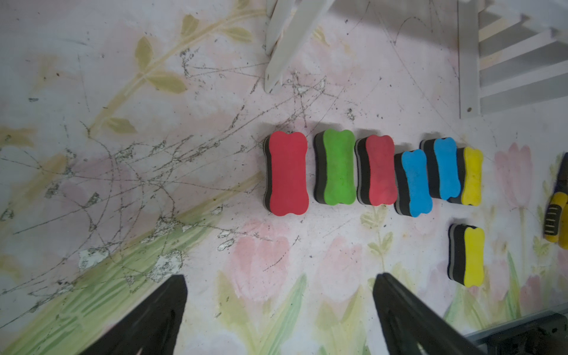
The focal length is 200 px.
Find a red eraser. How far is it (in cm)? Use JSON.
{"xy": [287, 198], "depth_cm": 18.0}
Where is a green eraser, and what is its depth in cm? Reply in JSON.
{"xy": [334, 144], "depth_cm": 19.7}
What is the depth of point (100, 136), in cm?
15.5
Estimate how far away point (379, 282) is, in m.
0.093
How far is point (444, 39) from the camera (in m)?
0.279
